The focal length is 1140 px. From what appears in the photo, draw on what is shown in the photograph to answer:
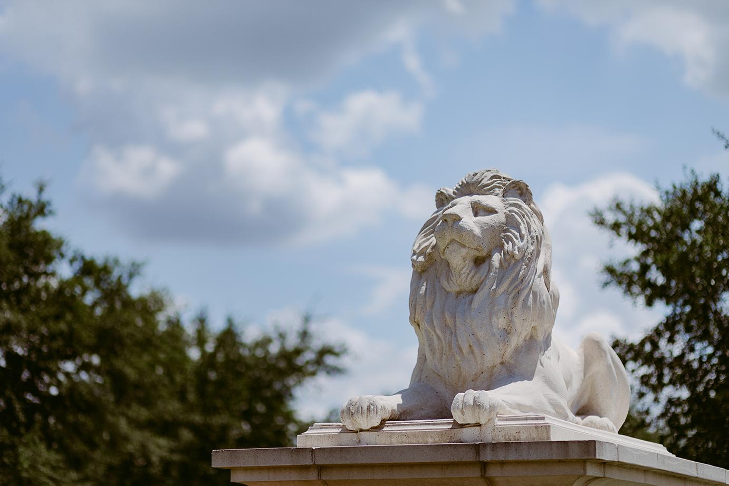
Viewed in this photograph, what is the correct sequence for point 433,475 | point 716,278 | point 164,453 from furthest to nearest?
point 164,453 → point 716,278 → point 433,475

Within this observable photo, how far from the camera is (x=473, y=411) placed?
7.26 metres

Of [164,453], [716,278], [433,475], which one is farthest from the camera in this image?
[164,453]

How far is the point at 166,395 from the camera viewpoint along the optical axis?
30.1m

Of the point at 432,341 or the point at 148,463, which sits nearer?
the point at 432,341

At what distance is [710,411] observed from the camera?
1644cm

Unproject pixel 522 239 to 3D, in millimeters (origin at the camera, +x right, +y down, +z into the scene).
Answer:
(1133, -25, 8188)

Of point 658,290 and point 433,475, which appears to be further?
point 658,290

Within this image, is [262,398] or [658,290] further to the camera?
[262,398]

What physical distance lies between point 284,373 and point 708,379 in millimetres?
15345

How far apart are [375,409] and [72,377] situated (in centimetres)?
1917

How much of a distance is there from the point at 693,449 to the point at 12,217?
15465mm

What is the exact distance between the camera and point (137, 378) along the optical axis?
29109 mm

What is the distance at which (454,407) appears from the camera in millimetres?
7348

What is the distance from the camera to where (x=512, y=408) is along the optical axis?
24.9 ft

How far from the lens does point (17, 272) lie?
24.5 meters

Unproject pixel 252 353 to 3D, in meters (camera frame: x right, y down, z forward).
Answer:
(-3.02, 3.01, 30.91)

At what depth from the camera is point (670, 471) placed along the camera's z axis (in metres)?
7.76

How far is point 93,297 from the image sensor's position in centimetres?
2900

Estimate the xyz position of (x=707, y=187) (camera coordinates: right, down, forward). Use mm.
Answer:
(5382, -873, 17906)

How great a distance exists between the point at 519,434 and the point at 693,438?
33.1 feet

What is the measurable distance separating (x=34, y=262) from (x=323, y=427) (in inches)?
723

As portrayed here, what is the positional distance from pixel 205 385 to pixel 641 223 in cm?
1514
